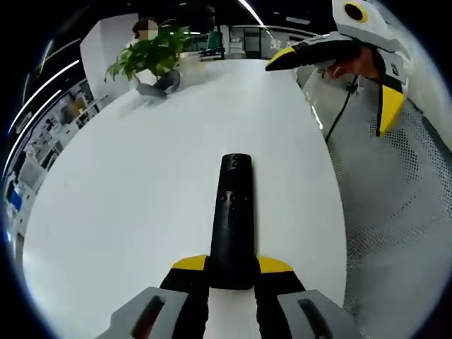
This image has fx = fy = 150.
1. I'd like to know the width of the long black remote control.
I'd estimate 36 mm.
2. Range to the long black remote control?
Roughly 99 mm.
